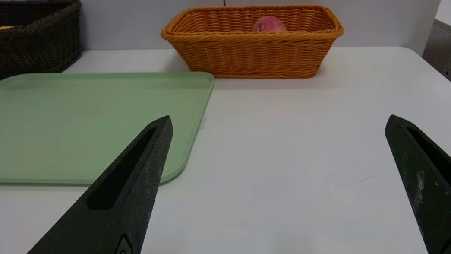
The distance from the peach at [269, 24] to the orange basket at [251, 52] is 8.7cm.
As far as I can tell, the orange basket is 44.8cm from the camera.
Between the peach and the tray, the one that lies farther from the camera is the peach.
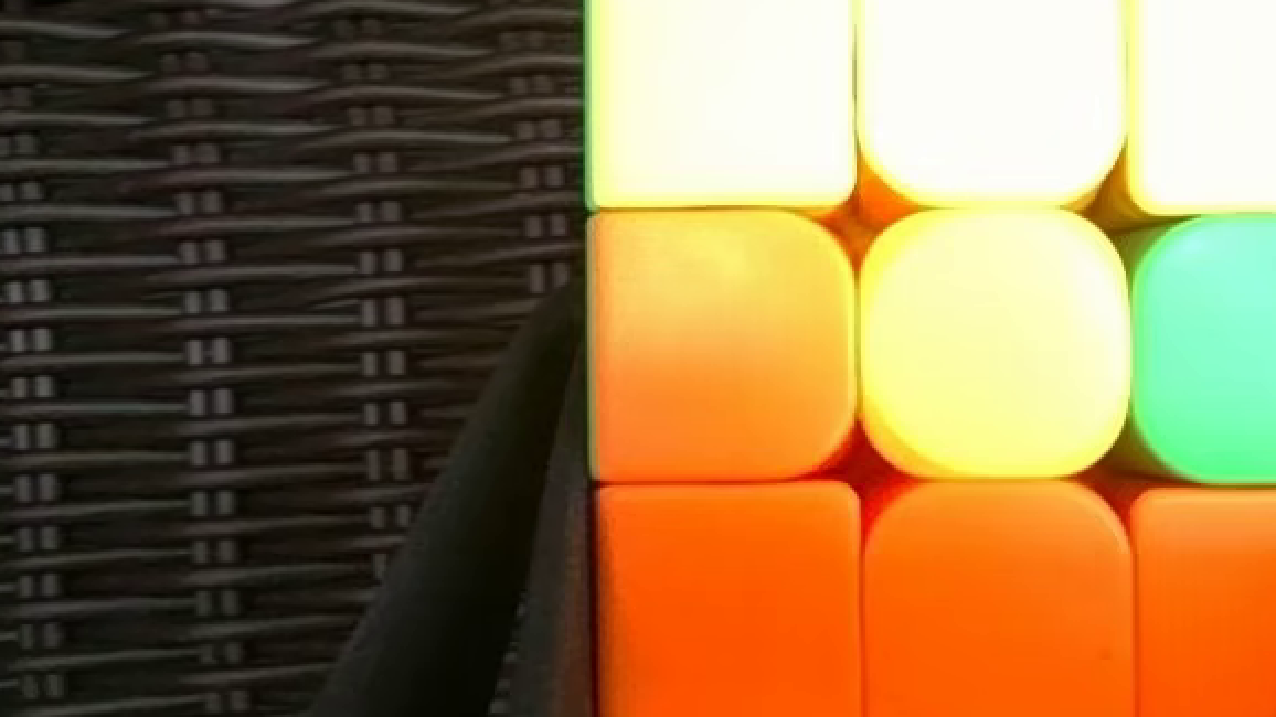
As far as I can tell, the puzzle cube is 10.7cm from the camera.
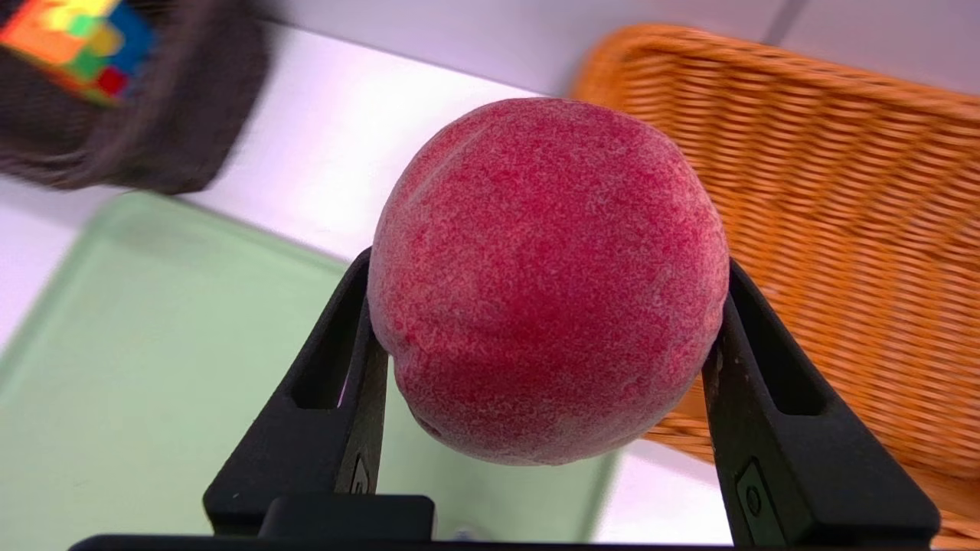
As far as I can tell, the red peach is 7.5cm from the camera.
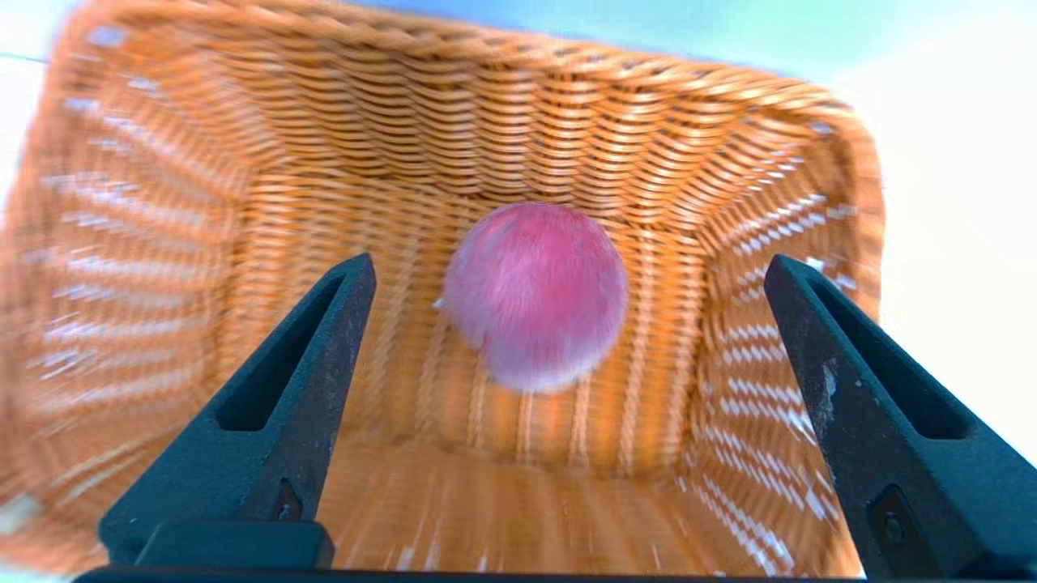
As far as I can tell, the peach is 18.9cm from the camera.
